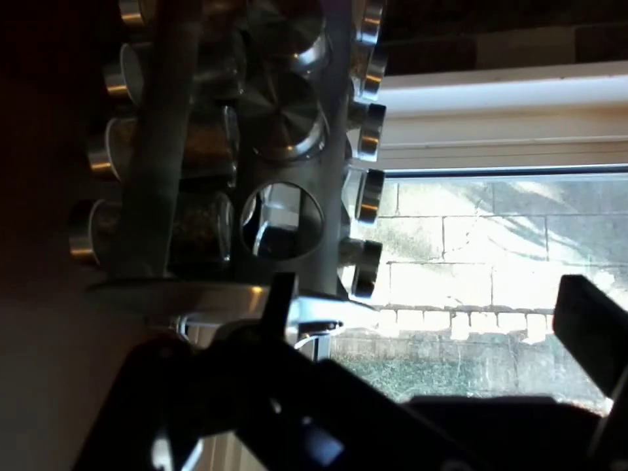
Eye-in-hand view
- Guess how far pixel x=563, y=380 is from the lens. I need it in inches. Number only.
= 19.7
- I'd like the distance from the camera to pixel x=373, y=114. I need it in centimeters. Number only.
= 36.5
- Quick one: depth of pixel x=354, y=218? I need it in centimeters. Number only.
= 35.2
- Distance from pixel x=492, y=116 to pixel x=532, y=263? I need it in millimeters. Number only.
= 169
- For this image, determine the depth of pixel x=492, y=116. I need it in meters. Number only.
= 0.510
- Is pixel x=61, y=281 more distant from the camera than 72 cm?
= No.
